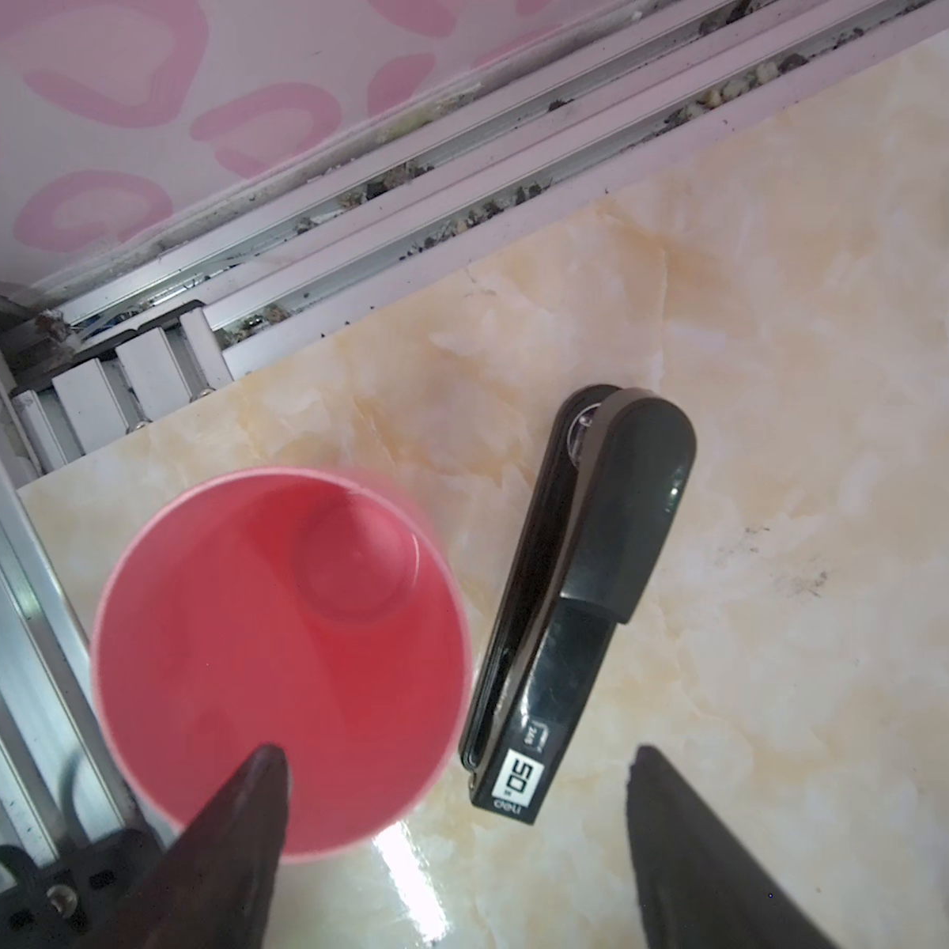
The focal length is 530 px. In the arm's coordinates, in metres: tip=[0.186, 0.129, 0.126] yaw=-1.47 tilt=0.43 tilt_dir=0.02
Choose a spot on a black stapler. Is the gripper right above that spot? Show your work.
Black stapler: at (584, 591)
Going straight down, the gripper lands at: (443, 728)
Offset right in the image ≈ 0.044 m
Offset up in the image ≈ 0.016 m
Image right, in the arm's axes = (cos(yaw), sin(yaw)) = (cos(-1.47), sin(-1.47)) = (0.101, -0.995)
Image up, in the arm's axes = (-sin(yaw), cos(yaw)) = (0.995, 0.101)
Move = offset right * image right + offset up * image up = 0.044 * (0.101, -0.995) + 0.016 * (0.995, 0.101) = (0.020, -0.042) m
Target = tip + move = (0.186, 0.129) + (0.020, -0.042) = (0.206, 0.087) m
Length of the move = sqrt(0.020^2 + (-0.042)^2) = 0.047 m
Lined up (within 0.02 m)? 0.047 >= 0.02, so no
